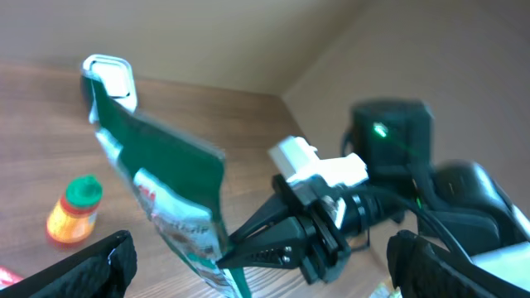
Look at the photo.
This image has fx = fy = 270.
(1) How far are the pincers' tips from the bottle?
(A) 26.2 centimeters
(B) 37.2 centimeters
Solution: (B) 37.2 centimeters
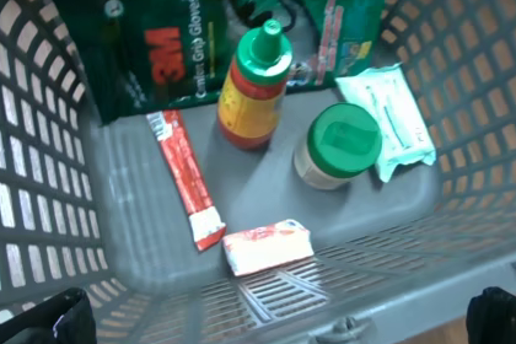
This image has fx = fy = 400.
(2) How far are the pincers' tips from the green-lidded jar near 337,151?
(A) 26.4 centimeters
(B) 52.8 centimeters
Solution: (A) 26.4 centimeters
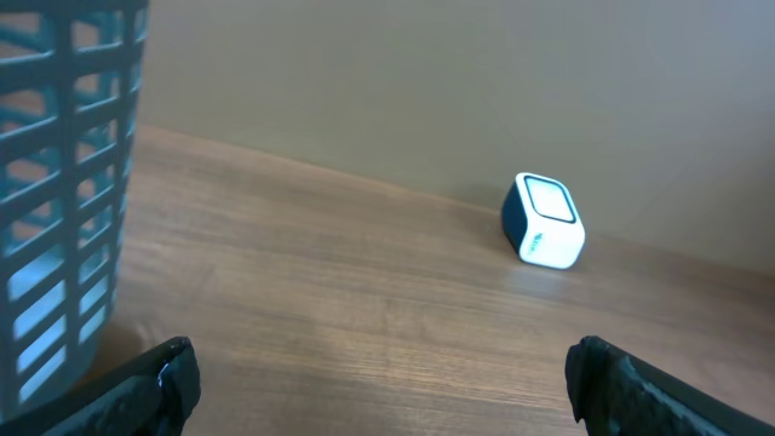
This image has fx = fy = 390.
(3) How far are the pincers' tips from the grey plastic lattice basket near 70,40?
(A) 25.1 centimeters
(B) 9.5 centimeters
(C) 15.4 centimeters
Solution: (C) 15.4 centimeters
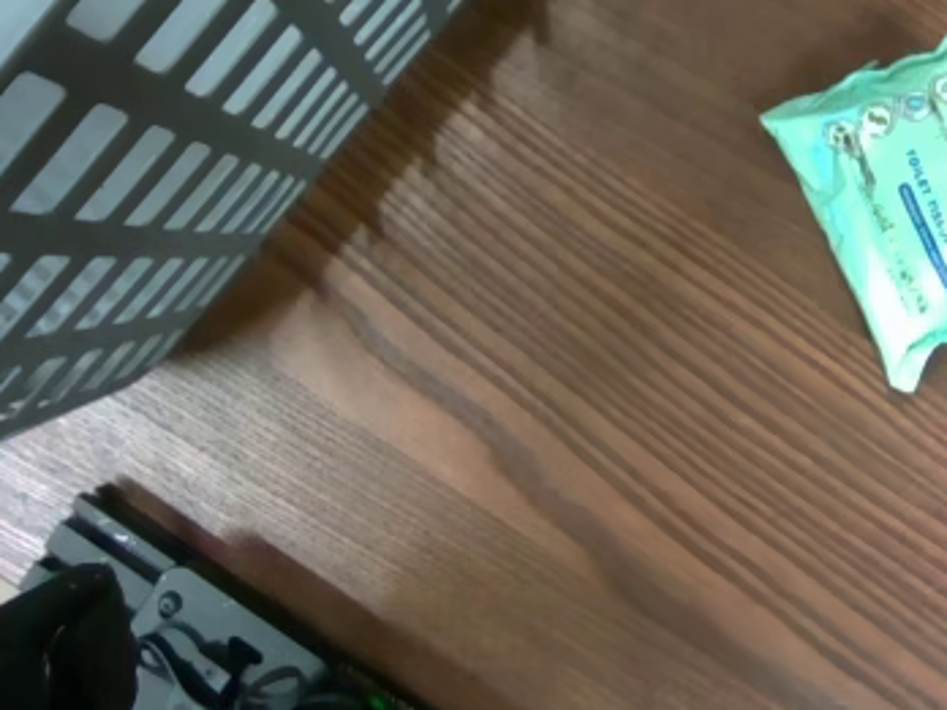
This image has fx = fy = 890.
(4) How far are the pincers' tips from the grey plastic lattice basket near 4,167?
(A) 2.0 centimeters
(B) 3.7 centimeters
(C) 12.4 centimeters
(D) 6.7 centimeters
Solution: (C) 12.4 centimeters
